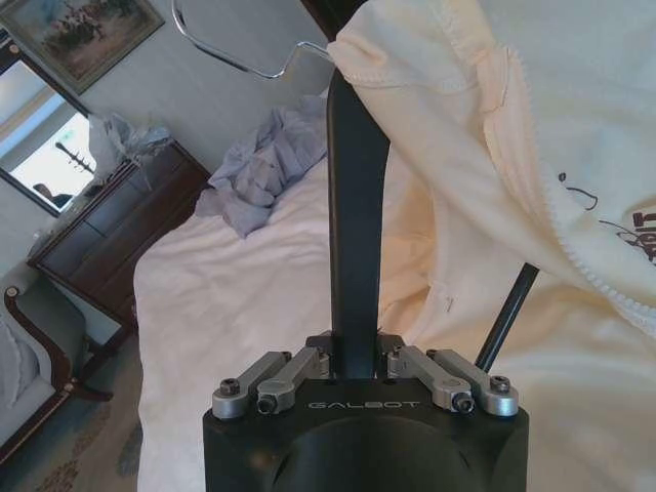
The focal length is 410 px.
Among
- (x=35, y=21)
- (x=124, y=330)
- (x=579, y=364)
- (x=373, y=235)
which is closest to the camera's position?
(x=373, y=235)

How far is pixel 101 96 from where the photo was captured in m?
2.697

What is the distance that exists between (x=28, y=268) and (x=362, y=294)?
276.0cm

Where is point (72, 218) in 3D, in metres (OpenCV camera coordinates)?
(-1.524, -0.196, 2.390)

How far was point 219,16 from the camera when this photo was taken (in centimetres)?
291.0

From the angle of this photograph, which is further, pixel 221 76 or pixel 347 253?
pixel 221 76

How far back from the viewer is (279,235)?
0.699m

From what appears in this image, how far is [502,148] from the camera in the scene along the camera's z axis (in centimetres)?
17.9

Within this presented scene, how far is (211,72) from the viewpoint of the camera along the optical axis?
2.959 m

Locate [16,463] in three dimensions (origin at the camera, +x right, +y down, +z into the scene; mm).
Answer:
(-2042, 1387, 2643)

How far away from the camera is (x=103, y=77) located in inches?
105.42

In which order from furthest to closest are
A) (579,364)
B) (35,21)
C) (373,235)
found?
(35,21), (579,364), (373,235)

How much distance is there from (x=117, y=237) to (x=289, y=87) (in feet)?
5.666

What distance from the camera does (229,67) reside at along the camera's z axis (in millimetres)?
2966

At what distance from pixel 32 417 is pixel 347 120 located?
2.859 meters

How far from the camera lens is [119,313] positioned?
258.4 centimetres

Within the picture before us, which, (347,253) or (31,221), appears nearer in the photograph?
(347,253)

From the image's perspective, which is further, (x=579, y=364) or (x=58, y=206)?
(x=58, y=206)

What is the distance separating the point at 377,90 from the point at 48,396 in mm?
2788

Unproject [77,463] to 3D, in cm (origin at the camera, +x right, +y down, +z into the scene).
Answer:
(-130.4, 109.9, 208.6)

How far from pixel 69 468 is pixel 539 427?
2.617 metres

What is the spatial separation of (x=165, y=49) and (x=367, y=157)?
316.3 centimetres

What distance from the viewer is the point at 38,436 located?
276.0cm
